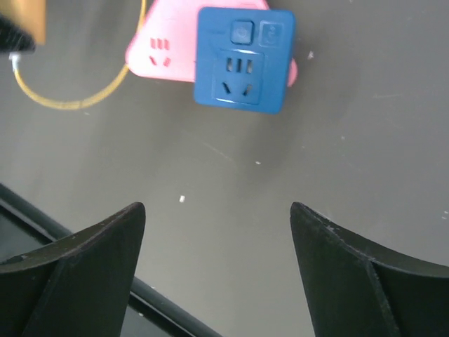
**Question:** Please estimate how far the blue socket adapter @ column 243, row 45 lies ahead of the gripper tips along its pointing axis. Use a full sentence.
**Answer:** Along the gripper's pointing direction, the blue socket adapter @ column 243, row 45 lies ahead of the fingertips by 3.3in.

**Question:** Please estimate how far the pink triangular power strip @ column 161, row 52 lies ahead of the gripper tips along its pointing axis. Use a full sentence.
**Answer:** Along the gripper's pointing direction, the pink triangular power strip @ column 161, row 52 lies ahead of the fingertips by 5.9in.

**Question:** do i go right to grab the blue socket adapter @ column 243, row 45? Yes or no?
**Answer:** yes

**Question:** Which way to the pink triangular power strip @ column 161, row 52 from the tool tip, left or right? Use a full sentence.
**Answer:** Relative to the gripper, the pink triangular power strip @ column 161, row 52 is on the left.

